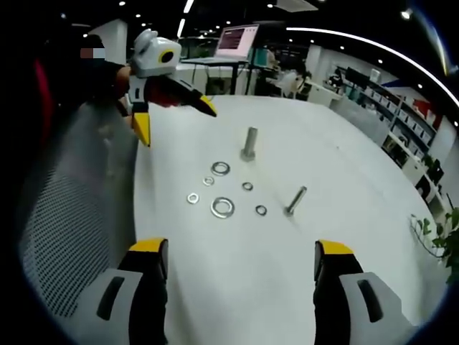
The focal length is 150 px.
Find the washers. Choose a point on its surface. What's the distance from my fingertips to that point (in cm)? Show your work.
Where the fingertips would meet: pixel (239, 246), depth ≈ 12.5 cm
Washers: pixel (223, 207), depth ≈ 22.5 cm
Forward = object depth − fingertip depth = 22.5 − 12.5 = 10.0 cm
Right of the fingertips ≈ -2.1 cm
Down from the fingertips ≈ -1.5 cm
Straight-line distance = √(forward² + right² + down²) = √(10.0² + (-2.1)² + (-1.5)²) = 10.3 cm
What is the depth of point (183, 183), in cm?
24.7
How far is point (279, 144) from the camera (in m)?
0.38
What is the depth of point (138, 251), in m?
0.08
